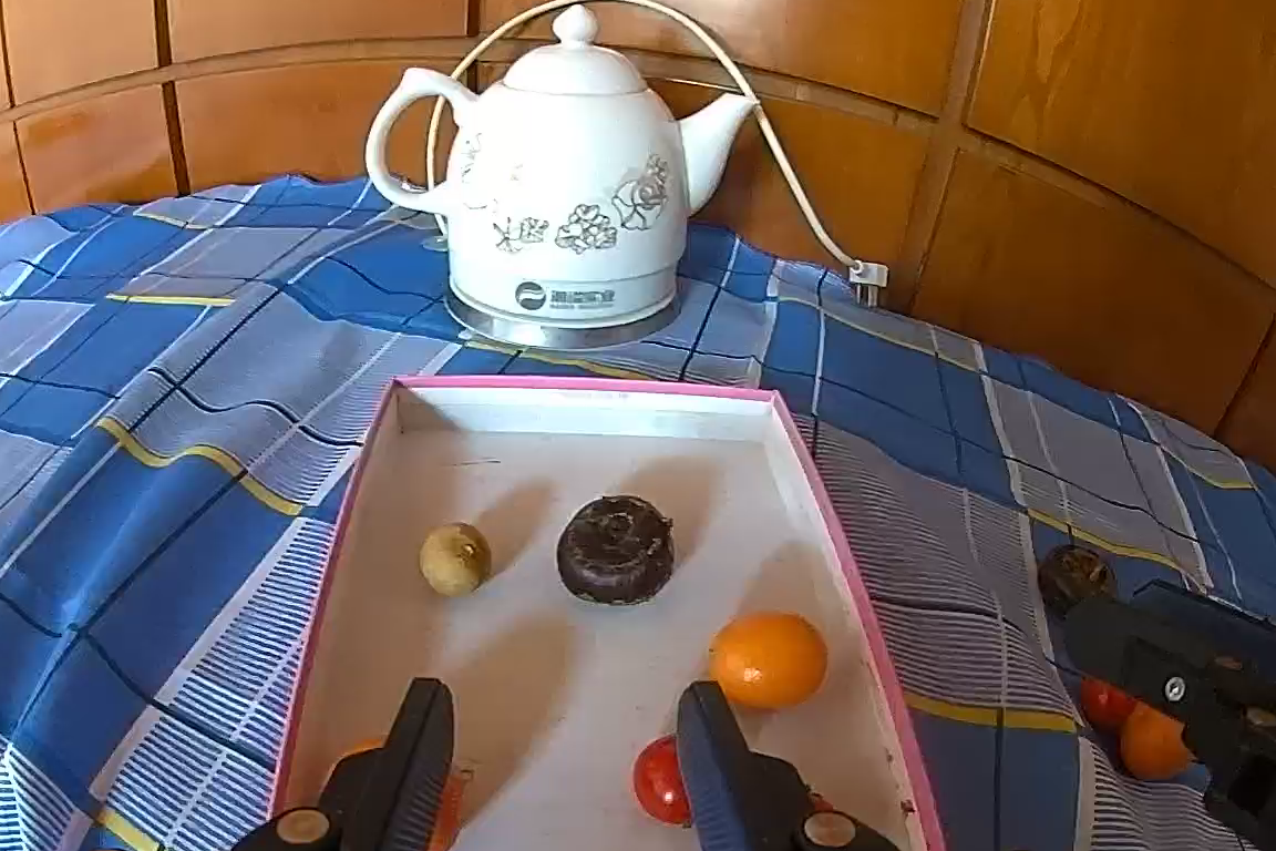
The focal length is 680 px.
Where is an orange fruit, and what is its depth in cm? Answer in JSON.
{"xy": [767, 658], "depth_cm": 20.8}
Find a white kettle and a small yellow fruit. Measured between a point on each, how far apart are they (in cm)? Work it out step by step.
White kettle: at (569, 188), depth ≈ 33.3 cm
Small yellow fruit: at (453, 553), depth ≈ 24.0 cm
Gap across the image ≈ 19.3 cm
Depth gap = 33.3 − 24.0 = 9.3 cm
Distance = √(gap across the image² + depth gap²) = √(19.3² + 9.3²) = 21.4 cm
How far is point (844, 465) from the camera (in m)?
0.32
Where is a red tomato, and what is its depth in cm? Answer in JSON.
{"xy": [662, 793], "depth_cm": 18.2}
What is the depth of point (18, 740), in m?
0.17
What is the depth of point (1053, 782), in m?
0.20
